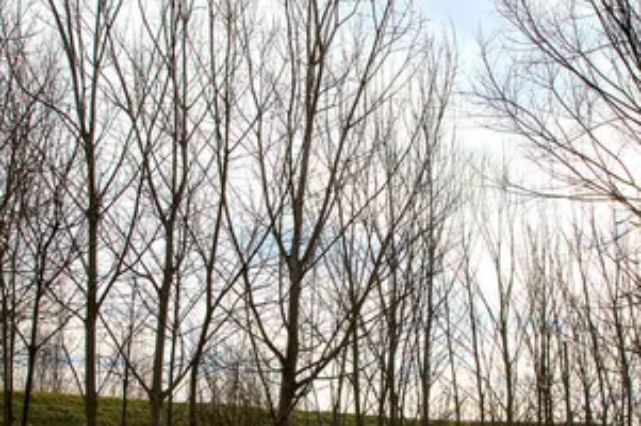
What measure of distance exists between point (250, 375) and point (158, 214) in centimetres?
387

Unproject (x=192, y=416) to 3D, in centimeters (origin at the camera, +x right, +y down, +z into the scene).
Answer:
(-239, 383, 1432)

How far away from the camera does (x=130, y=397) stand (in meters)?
47.0

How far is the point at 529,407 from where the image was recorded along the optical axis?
93.9ft

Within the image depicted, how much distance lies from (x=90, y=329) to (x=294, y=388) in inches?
184

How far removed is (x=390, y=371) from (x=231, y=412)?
3.77m

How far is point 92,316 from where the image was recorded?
1654 cm

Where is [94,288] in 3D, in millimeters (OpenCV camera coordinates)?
(-4848, 1650, 16700)

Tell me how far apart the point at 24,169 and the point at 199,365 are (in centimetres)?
672

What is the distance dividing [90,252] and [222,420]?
15.6 ft

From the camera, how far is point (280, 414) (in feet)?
49.2

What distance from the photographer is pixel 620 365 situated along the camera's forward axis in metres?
29.4

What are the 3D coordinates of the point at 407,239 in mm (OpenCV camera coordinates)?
(2039, 635, 17805)

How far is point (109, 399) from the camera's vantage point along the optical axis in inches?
1512

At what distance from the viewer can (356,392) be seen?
18424mm

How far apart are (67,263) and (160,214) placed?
6000mm

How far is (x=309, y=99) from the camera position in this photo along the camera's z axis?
51.2ft

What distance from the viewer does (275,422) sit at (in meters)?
15.3
